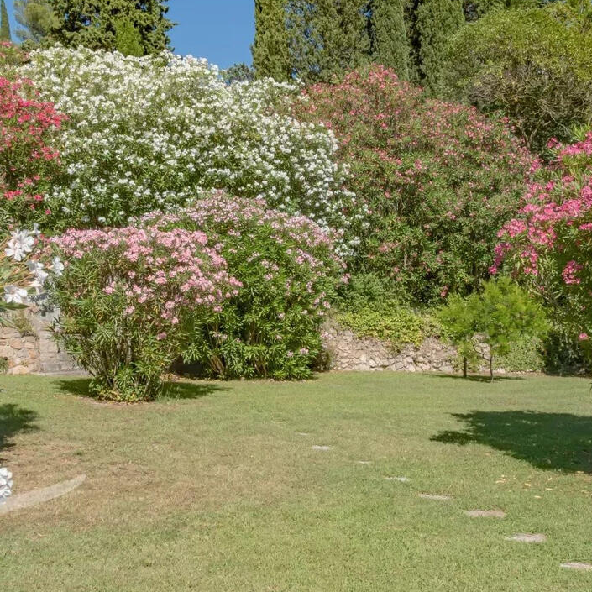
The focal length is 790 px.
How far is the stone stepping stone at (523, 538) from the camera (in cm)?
552.0
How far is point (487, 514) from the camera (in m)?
6.156
